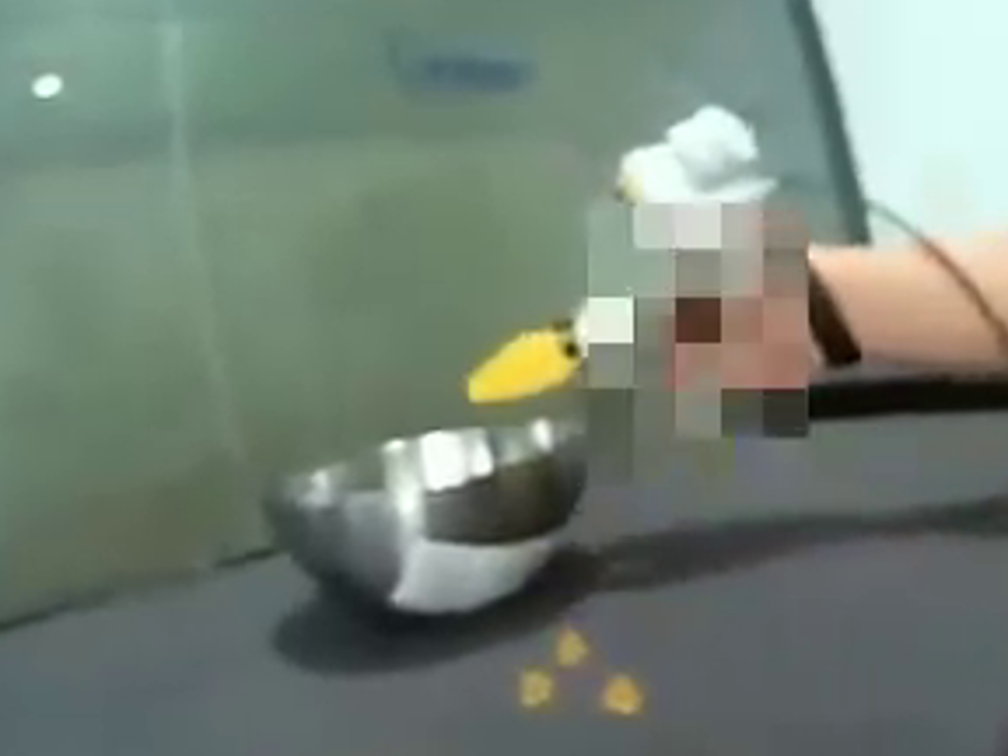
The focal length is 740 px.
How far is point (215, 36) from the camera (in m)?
0.698
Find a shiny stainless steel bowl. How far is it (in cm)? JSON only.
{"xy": [435, 523], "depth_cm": 35.9}
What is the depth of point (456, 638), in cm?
38.5
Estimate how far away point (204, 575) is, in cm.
61.7
